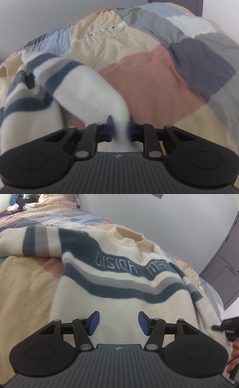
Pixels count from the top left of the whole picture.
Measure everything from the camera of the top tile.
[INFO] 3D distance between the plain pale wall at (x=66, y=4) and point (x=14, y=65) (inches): 56.1
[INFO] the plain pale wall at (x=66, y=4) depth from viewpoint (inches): 45.7
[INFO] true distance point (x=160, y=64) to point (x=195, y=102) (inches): 4.3
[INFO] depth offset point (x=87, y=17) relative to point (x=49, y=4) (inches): -20.0
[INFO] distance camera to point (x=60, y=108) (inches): 9.1
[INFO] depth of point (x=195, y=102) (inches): 7.3
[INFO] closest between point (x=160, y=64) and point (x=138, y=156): point (x=138, y=156)
